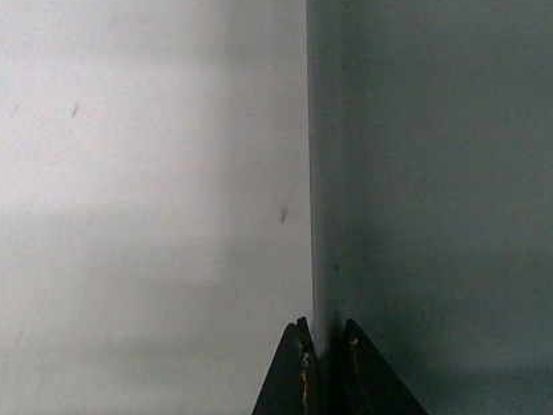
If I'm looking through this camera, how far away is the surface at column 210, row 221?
About 11.1cm from the camera.
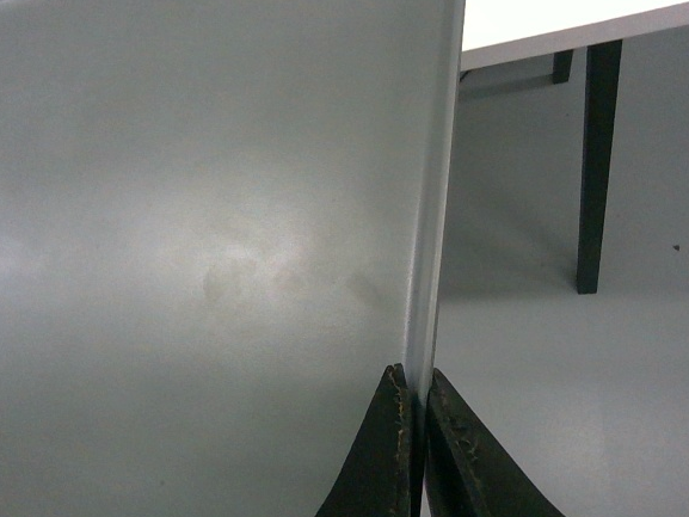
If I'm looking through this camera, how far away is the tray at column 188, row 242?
About 13.4cm from the camera.
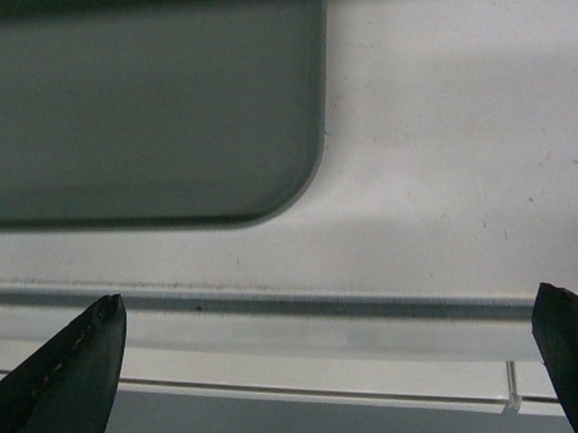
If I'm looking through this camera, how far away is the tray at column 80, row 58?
About 22.4cm from the camera.
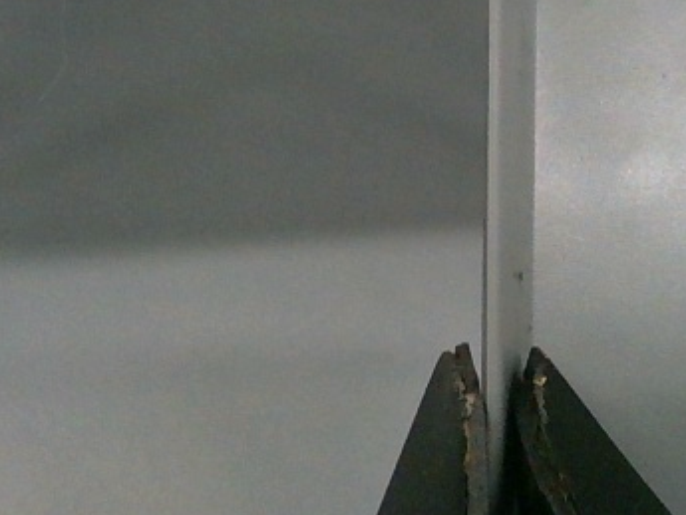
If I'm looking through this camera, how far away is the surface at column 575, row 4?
About 11.3cm from the camera.
